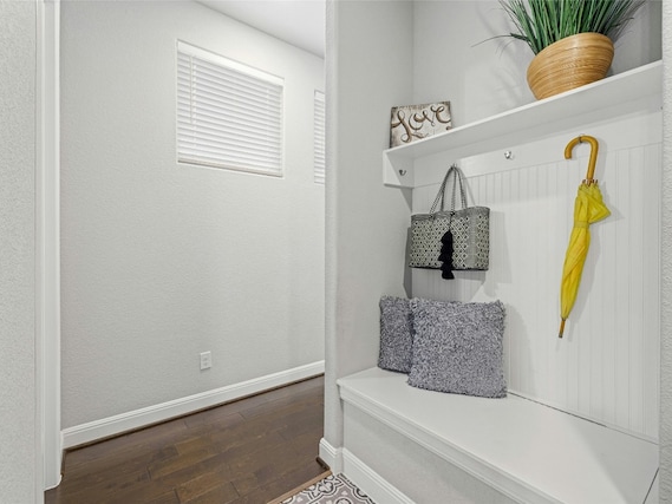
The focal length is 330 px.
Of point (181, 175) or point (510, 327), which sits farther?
point (181, 175)

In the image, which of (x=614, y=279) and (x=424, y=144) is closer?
(x=614, y=279)

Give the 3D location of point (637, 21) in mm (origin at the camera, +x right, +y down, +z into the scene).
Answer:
(1068, -819, 1226)

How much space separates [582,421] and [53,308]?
7.51 feet

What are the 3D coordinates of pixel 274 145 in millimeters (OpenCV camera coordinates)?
(-486, -834, 2594)

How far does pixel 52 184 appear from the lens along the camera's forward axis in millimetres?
1472

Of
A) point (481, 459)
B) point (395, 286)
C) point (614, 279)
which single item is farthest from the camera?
point (395, 286)

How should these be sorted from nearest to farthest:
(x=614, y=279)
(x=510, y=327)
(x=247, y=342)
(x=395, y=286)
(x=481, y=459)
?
(x=481, y=459) → (x=614, y=279) → (x=510, y=327) → (x=395, y=286) → (x=247, y=342)

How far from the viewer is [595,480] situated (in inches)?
37.9

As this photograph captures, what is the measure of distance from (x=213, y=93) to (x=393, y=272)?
5.78 feet

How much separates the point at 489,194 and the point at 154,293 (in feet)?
6.53

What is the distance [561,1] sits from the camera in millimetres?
1222

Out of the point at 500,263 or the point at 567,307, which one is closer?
the point at 567,307

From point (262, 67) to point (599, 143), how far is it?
86.2 inches

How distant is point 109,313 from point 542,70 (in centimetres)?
239

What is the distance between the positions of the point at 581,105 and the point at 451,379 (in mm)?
1185

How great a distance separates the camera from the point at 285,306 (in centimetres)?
265

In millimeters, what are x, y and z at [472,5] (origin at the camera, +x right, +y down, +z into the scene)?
(674, -1221, 1675)

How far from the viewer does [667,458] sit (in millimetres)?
771

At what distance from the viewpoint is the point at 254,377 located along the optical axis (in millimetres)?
2468

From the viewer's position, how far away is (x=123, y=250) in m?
1.93

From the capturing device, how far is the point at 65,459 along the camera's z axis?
166cm

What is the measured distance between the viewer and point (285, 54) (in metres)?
2.61
